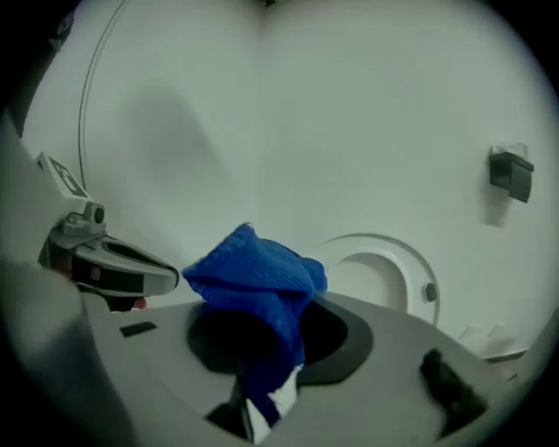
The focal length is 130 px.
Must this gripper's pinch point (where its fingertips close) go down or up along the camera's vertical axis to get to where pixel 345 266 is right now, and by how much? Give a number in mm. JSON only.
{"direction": "down", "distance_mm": 42}

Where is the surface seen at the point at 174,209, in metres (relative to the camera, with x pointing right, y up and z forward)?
(-0.404, 0.051, 0.420)

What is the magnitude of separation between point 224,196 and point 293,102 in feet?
1.853

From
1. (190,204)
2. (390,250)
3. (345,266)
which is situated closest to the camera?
(390,250)

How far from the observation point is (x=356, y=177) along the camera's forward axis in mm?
435

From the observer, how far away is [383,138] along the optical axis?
34.7cm

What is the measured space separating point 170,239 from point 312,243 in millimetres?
594

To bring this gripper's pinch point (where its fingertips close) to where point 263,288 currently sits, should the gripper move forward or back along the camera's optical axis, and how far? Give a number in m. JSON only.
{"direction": "back", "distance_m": 0.040}

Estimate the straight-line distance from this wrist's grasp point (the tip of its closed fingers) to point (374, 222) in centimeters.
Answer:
47.5

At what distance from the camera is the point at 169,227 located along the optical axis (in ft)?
1.358

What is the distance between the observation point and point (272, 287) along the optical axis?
68mm

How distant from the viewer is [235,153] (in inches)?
22.77

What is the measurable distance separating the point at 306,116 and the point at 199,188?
1.822 feet

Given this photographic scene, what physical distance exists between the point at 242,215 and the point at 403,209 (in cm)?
70.2

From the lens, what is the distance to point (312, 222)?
1.884 ft

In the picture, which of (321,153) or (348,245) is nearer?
(348,245)

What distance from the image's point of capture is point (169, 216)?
1.345 ft

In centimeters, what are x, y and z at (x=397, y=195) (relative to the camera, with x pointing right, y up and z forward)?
(40.1, 9.1, 36.0)

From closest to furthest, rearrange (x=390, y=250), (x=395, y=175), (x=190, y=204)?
(x=390, y=250), (x=395, y=175), (x=190, y=204)

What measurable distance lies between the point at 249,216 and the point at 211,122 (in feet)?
1.614

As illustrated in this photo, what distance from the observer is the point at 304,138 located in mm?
518

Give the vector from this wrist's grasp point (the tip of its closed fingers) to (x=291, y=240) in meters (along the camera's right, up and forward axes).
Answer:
(0.060, -0.038, 0.550)

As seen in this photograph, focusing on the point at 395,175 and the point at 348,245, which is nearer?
the point at 348,245

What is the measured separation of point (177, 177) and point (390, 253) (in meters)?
0.670

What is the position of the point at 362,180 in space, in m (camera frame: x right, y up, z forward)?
(0.299, 0.154, 0.424)

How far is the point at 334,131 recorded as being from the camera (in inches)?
17.37

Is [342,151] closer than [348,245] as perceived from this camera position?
No
